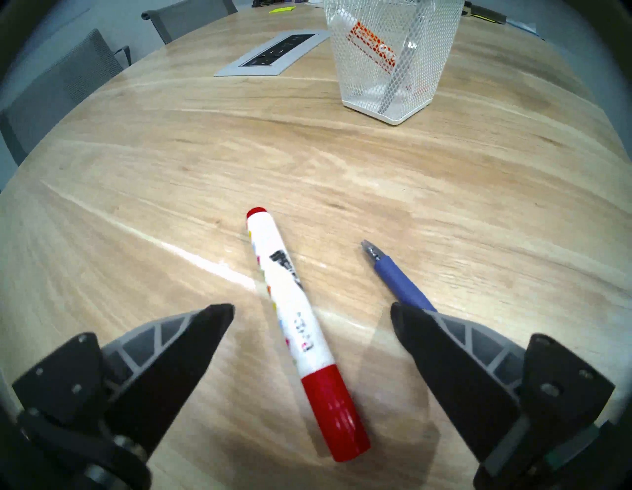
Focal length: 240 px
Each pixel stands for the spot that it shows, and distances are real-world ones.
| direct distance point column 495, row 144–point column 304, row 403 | 0.24 meters. |
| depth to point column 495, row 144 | 0.19 meters. |
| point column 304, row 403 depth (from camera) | 0.10 meters. |
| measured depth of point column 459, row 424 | 0.06 meters. |
